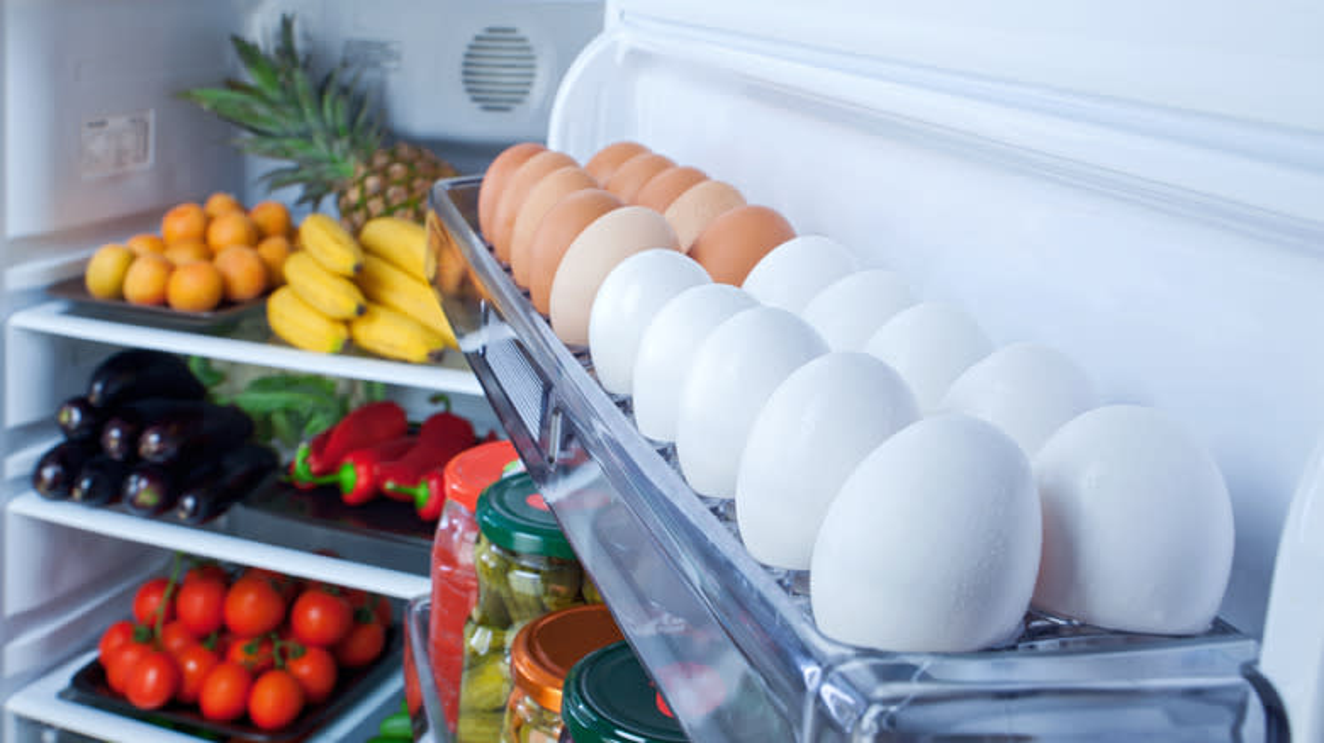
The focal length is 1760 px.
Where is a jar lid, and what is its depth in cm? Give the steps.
Position in the image: (559, 648)
Endpoints: (516, 686), (606, 608)
Size in the image = sqrt((606 - 516)^2 + (686 - 608)^2) = 119 px
True size ≈ 6.3 cm
Depth = focal length * true size / size in the image = 1760 * 6.3 / 119 = 93.2 cm
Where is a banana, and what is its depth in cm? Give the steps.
Position in the image: (403, 296)
Endpoints: (364, 265), (459, 345)
Size in the image = sqrt((459 - 364)^2 + (345 - 265)^2) = 124 px
True size ≈ 11.2 cm
Depth = focal length * true size / size in the image = 1760 * 11.2 / 124 = 159.0 cm
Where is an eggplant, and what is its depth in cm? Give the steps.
Position in the image: (141, 379)
Endpoints: (89, 380), (196, 377)
Size in the image = sqrt((196 - 89)^2 + (380 - 377)^2) = 107 px
True size ≈ 10.2 cm
Depth = focal length * true size / size in the image = 1760 * 10.2 / 107 = 167.8 cm
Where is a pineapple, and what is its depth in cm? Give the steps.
Position in the image: (321, 134)
Endpoints: (233, 39), (423, 209)
Size in the image = sqrt((423 - 233)^2 + (209 - 39)^2) = 255 px
True size ≈ 24.3 cm
Depth = focal length * true size / size in the image = 1760 * 24.3 / 255 = 167.7 cm
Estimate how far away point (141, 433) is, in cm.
161.5
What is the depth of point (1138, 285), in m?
0.806
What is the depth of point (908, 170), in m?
0.946
